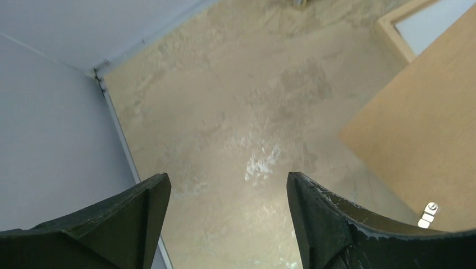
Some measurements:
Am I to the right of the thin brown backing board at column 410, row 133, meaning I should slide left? Nope.
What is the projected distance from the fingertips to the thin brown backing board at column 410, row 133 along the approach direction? Approx. 2.3in.
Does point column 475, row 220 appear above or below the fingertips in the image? Below.
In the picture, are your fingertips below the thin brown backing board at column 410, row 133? Yep.
